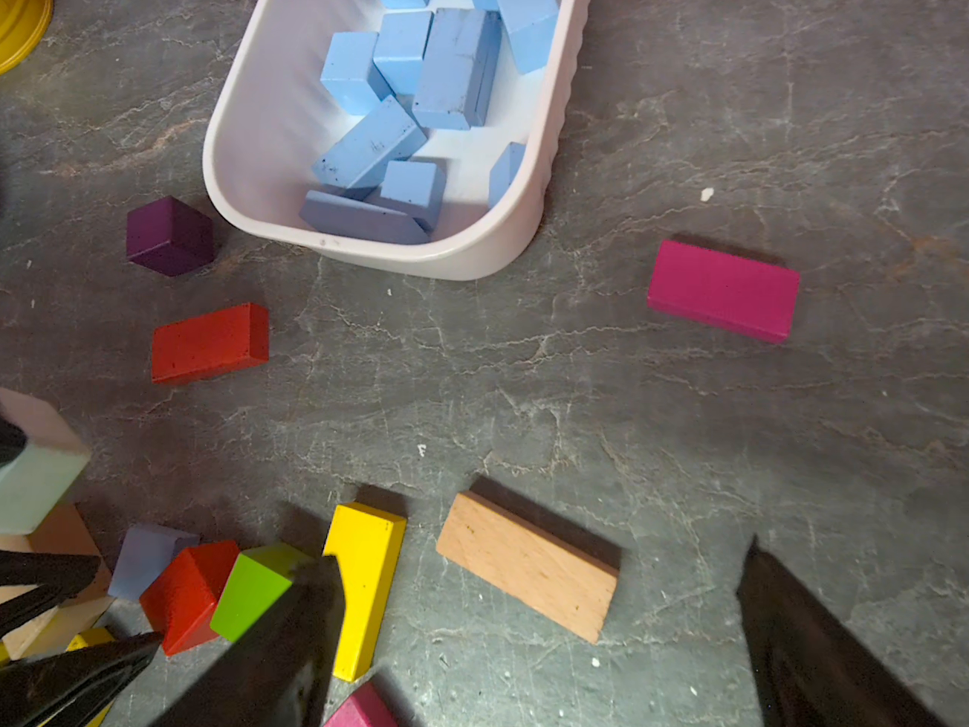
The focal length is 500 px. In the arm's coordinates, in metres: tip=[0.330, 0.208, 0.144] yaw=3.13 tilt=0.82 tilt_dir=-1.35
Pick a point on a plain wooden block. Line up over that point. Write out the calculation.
Plain wooden block: at (522, 560)
Going straight down, the gripper lands at: (608, 534)
Offset right in the image ≈ -0.034 m
Offset up in the image ≈ -0.009 m
Image right, in the arm's axes = (cos(yaw), sin(yaw)) = (cos(3.13), sin(3.13)) = (-1.000, 0.012)
Image up, in the arm's axes = (-sin(yaw), cos(yaw)) = (-0.012, -1.000)
Move = offset right × image right + offset up × image up = -0.034 × (-1.000, 0.012) + (-0.009) × (-0.012, -1.000) = (0.034, 0.009) m
New position = tip + move = (0.330, 0.208) + (0.034, 0.009) = (0.364, 0.217) m
Distance to move = √(0.034² + 0.009²) = 0.035 m
Already lined up (within 0.02 m)? 0.035 ≥ 0.02, so no
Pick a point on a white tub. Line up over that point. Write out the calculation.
White tub: at (274, 125)
Going straight down, the gripper lands at: (608, 534)
Offset right in the image ≈ -0.165 m
Offset up in the image ≈ 0.184 m
Image right, in the arm's axes = (cos(yaw), sin(yaw)) = (cos(3.13), sin(3.13)) = (-1.000, 0.012)
Image up, in the arm's axes = (-sin(yaw), cos(yaw)) = (-0.012, -1.000)
Move = offset right × image right + offset up × image up = -0.165 × (-1.000, 0.012) + 0.184 × (-0.012, -1.000) = (0.163, -0.186) m
New position = tip + move = (0.330, 0.208) + (0.163, -0.186) = (0.493, 0.022) m
Distance to move = √(0.163² + (-0.186)²) = 0.247 m
Already lined up (within 0.02 m)? 0.247 ≥ 0.02, so no
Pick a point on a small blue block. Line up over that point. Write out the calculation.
Small blue block: at (398, 58)
Going straight down, the gripper lands at: (608, 534)
Offset right in the image ≈ -0.102 m
Offset up in the image ≈ 0.221 m
Image right, in the arm's axes = (cos(yaw), sin(yaw)) = (cos(3.13), sin(3.13)) = (-1.000, 0.012)
Image up, in the arm's axes = (-sin(yaw), cos(yaw)) = (-0.012, -1.000)
Move = offset right × image right + offset up × image up = -0.102 × (-1.000, 0.012) + 0.221 × (-0.012, -1.000) = (0.099, -0.222) m
New position = tip + move = (0.330, 0.208) + (0.099, -0.222) = (0.429, -0.014) m
Distance to move = √(0.099² + (-0.222)²) = 0.243 m
Already lined up (within 0.02 m)? 0.243 ≥ 0.02, so no
